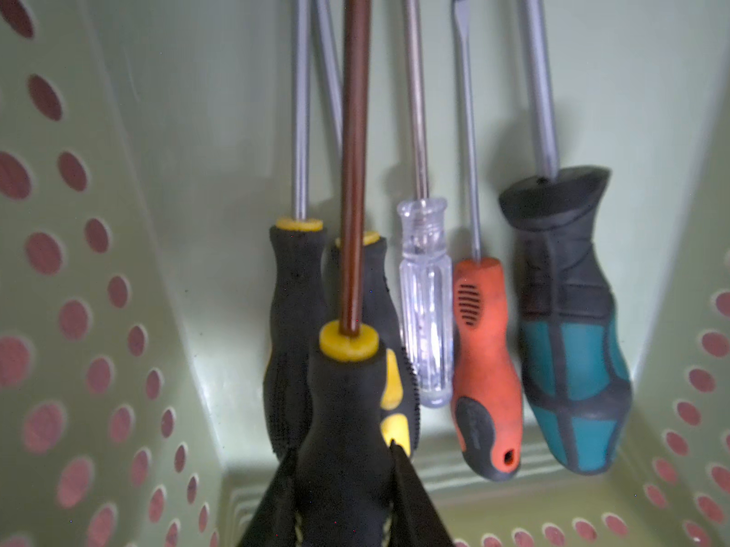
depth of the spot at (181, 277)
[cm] 10.7 cm
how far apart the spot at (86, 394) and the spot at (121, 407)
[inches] 0.5 in
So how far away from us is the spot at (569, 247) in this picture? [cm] 9.7 cm
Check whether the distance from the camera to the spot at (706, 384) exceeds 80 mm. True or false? true
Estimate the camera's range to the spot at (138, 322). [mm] 89 mm
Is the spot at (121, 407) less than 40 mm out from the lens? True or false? false
